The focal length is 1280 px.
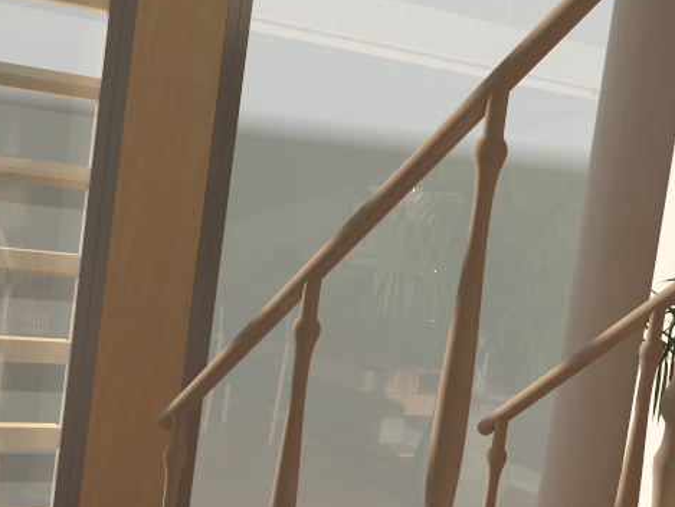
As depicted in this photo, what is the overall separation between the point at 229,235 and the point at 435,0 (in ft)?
4.21

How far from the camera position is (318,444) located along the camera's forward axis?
5.06 metres

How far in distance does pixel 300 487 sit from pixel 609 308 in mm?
2027

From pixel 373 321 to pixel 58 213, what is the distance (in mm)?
1448

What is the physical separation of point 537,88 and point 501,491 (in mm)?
1741

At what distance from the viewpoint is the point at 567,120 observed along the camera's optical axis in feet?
18.5

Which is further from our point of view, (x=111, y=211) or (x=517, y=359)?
(x=517, y=359)

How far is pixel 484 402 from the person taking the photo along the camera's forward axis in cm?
555

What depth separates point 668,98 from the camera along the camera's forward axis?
3348mm

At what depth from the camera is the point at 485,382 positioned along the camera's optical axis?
218 inches

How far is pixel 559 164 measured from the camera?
18.5 ft

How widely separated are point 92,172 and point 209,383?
192cm

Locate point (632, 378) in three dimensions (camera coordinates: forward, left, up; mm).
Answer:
(3395, -758, -325)

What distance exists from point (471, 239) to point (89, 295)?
8.60 ft

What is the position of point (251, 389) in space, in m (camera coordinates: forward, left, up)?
(4.84, 0.33, -0.52)

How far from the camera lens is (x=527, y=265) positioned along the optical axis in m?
5.60

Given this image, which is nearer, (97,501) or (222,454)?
(97,501)

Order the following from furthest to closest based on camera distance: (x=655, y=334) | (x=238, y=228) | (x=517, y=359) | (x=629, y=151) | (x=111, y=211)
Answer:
1. (x=517, y=359)
2. (x=238, y=228)
3. (x=111, y=211)
4. (x=629, y=151)
5. (x=655, y=334)

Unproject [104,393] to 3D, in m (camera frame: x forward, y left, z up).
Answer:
(4.46, 0.83, -0.50)

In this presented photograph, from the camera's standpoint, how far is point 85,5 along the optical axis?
4.28 metres

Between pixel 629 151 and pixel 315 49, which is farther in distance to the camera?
pixel 315 49

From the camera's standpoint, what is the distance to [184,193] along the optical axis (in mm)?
4571

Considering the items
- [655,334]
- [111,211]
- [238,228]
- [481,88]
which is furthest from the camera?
[238,228]
